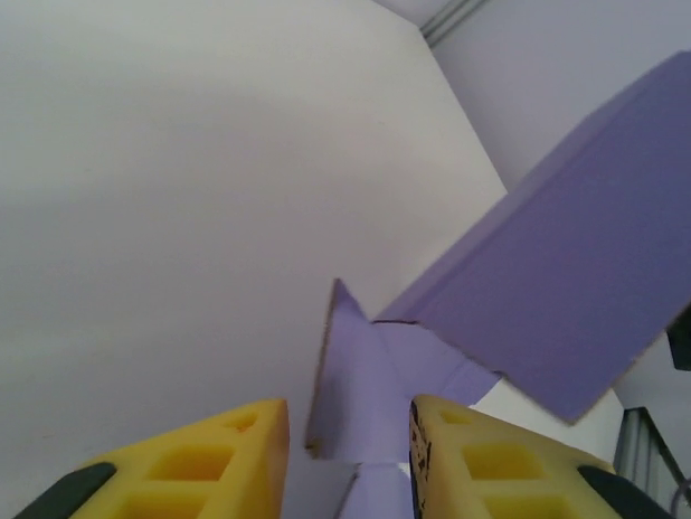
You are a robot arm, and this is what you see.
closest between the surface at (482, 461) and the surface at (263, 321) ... The surface at (482, 461).
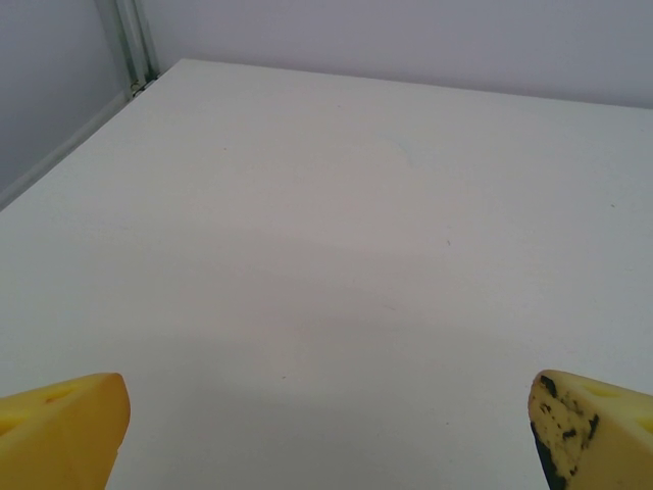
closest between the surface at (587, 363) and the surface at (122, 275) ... The surface at (587, 363).
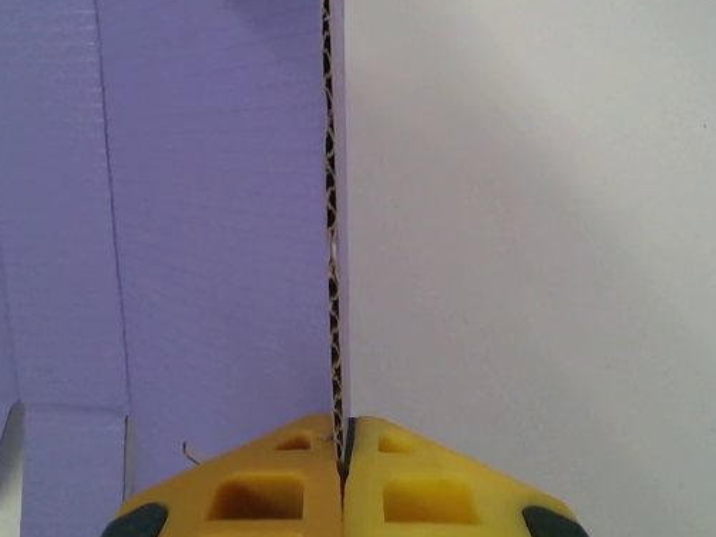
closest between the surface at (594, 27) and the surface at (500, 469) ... The surface at (500, 469).
